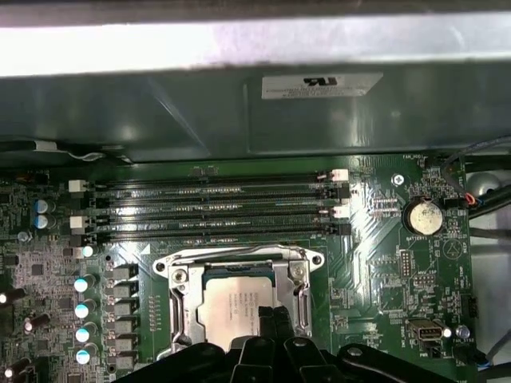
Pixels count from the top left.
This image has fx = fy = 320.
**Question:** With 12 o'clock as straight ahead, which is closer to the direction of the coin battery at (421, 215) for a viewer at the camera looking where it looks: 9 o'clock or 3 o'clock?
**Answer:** 3 o'clock

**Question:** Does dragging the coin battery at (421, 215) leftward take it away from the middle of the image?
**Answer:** No

